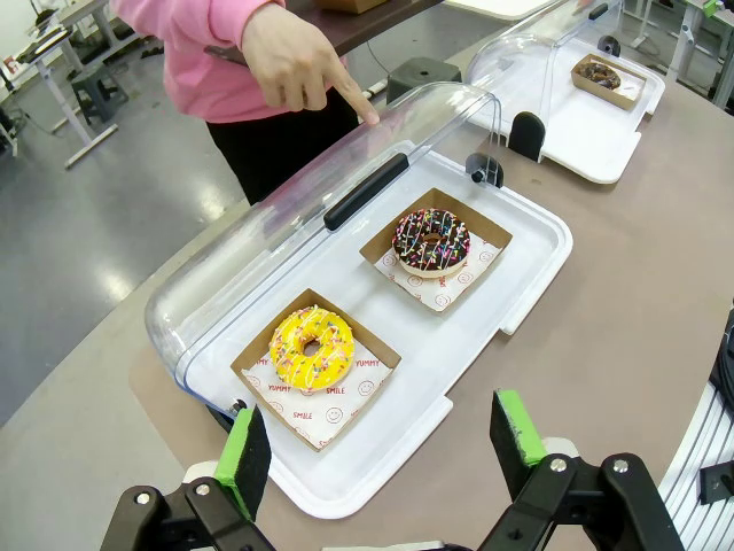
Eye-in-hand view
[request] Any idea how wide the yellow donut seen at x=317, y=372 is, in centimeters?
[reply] Something like 9.0 cm.
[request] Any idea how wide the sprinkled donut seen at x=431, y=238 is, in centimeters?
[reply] Something like 9.2 cm.
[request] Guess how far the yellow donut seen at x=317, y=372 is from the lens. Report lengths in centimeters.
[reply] The yellow donut seen at x=317, y=372 sits about 42.2 cm away.
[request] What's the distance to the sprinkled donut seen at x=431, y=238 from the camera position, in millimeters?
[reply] I'd say 487 mm.
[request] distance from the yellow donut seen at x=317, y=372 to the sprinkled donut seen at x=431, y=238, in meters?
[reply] About 0.205 m.
